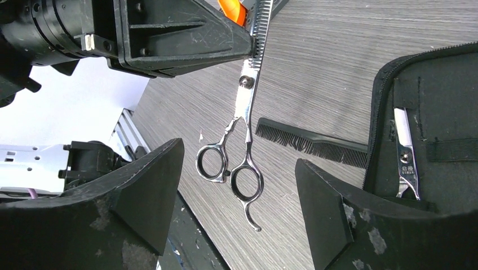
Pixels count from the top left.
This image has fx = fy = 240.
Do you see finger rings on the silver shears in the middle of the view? Yes, the silver shears have two finger rings at their lower end.
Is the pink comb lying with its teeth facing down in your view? The comb isn't pink, it's black, though its teeth do face down in the view.
How much does the wrist need to advance for the fingertips to be even with the black comb @ (x=310, y=143) in m? Return JSON. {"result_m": 0.081}
Where is the open black zip case @ (x=439, y=84) left-right relative to the gripper fingers, and how far in m? Return JSON. Positive means right. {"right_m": 0.164}
How far forward until the jaws are level with the open black zip case @ (x=439, y=84) in m? Return JSON. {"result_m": 0.074}
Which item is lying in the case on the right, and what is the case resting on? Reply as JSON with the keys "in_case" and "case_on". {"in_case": "scissors", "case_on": "table"}
Lateral offset direction of the black comb @ (x=310, y=143) relative to the TCP: left or right? Return JSON. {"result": "right"}
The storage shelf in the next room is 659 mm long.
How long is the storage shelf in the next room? The storage shelf in the next room is 659 mm long.
